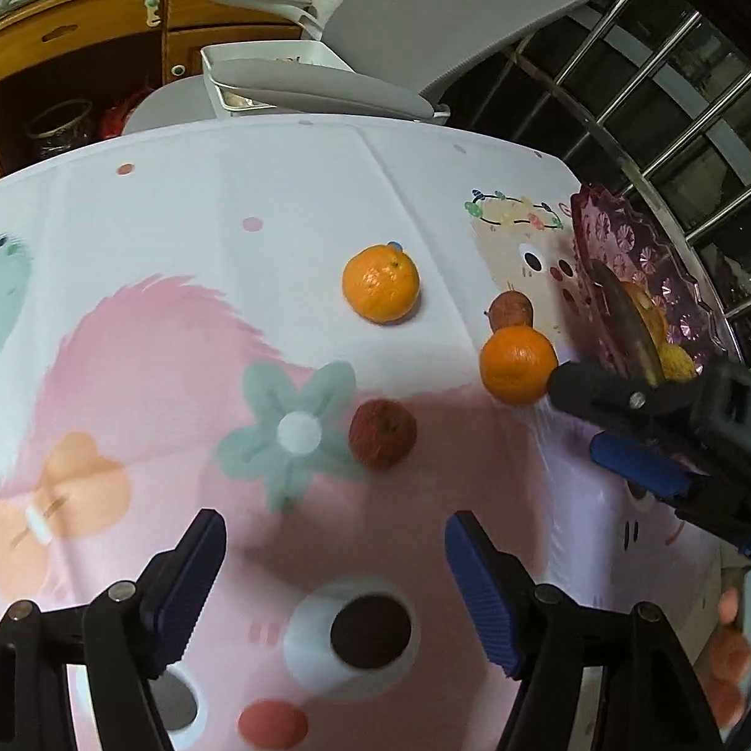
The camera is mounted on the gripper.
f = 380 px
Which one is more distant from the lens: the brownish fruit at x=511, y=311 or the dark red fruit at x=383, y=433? The brownish fruit
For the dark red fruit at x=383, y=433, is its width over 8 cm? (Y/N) N
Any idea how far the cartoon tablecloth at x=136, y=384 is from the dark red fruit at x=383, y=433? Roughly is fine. 12 cm
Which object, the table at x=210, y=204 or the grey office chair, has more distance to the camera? The grey office chair
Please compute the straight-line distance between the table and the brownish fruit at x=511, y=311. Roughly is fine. 20 cm
